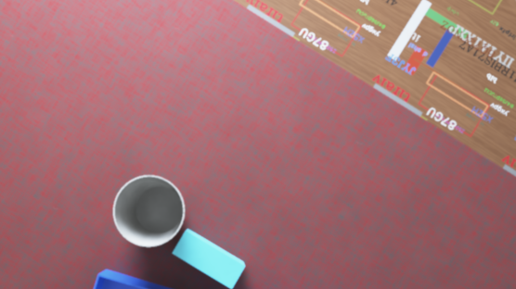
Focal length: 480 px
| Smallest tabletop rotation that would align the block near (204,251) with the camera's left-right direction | 30° |
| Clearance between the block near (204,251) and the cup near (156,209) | 8 mm |
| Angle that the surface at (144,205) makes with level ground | 0° |
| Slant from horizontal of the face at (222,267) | 0° |
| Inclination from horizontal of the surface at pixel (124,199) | 85° |
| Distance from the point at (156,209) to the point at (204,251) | 78 mm |
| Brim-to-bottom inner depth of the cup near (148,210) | 78 mm |
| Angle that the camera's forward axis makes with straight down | 8° |
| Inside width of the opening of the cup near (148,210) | 67 mm |
